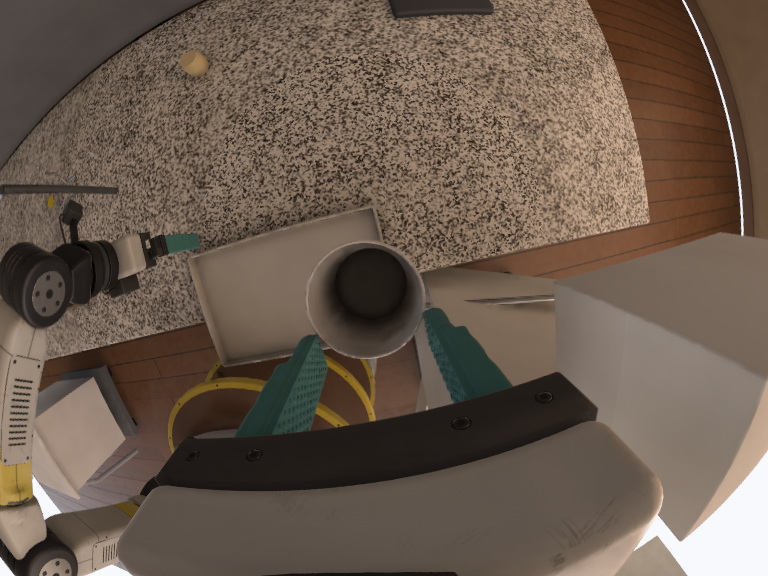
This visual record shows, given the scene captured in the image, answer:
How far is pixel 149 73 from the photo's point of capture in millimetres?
521

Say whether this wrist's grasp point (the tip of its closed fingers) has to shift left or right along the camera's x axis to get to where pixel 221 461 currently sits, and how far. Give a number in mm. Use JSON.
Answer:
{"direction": "left", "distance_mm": 35}

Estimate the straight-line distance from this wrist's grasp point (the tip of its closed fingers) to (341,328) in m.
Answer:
0.040

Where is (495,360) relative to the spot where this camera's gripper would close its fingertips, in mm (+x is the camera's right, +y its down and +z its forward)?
(176, 79, 260)

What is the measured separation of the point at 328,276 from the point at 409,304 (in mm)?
63

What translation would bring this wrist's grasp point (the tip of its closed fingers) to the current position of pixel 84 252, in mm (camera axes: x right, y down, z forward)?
(-316, -70, 36)

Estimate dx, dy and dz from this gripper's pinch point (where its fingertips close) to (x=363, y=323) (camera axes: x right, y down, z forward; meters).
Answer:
(-0.011, -0.003, 0.064)

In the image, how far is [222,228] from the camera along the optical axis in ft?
2.066

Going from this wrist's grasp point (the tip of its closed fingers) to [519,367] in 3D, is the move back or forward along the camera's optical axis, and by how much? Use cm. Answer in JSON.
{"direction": "forward", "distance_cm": 24.6}

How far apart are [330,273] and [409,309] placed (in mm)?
65

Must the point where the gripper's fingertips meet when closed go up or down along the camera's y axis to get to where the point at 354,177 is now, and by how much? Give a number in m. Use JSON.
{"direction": "up", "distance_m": 0.264}

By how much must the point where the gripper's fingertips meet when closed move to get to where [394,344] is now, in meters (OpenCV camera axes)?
(0.012, 0.003, 0.003)

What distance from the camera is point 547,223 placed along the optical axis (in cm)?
65.4

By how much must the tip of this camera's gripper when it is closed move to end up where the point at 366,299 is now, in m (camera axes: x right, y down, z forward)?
(-0.009, -0.022, 0.075)

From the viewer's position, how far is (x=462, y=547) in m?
0.033

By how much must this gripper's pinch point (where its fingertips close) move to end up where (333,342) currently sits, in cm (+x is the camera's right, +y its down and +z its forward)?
(-2.5, 0.2, 0.1)

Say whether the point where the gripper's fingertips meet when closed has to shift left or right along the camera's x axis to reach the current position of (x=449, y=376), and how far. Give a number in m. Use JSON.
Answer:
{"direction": "right", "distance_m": 0.032}

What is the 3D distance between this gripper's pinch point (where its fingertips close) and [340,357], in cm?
92.2

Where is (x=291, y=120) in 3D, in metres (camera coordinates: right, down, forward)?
(-0.202, -0.366, 0.585)

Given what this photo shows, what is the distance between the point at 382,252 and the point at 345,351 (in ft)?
0.329
